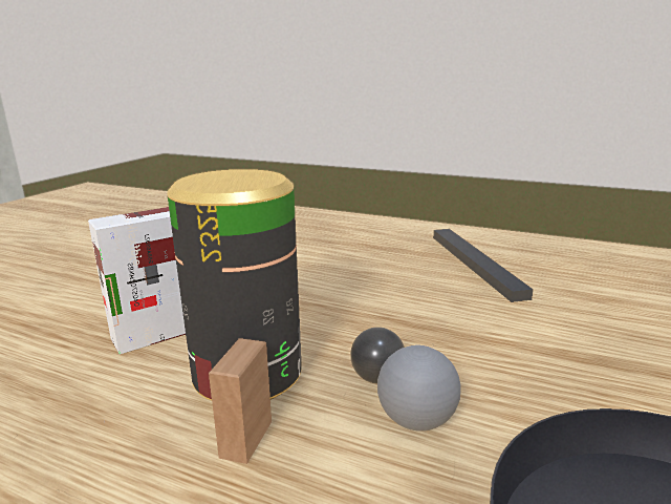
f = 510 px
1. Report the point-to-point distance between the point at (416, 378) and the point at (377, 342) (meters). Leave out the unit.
0.047
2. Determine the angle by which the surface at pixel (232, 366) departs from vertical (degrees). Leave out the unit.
90
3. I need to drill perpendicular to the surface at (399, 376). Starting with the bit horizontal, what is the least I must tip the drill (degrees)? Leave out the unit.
42
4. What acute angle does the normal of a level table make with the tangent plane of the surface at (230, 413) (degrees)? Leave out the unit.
0
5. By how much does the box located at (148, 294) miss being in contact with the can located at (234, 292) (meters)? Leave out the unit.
0.039
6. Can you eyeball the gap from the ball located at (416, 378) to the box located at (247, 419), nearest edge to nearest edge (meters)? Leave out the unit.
0.056
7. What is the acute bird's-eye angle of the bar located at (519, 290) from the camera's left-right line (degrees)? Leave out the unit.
78
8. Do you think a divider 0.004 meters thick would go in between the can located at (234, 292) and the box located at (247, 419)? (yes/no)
Yes
